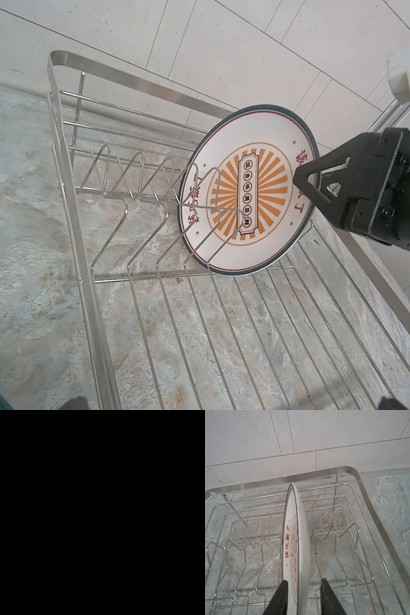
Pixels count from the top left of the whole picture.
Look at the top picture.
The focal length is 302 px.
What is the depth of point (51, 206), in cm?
31.2
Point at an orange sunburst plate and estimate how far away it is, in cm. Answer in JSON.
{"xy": [246, 192], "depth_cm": 33.7}
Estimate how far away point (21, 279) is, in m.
0.251
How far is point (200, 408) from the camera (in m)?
0.262
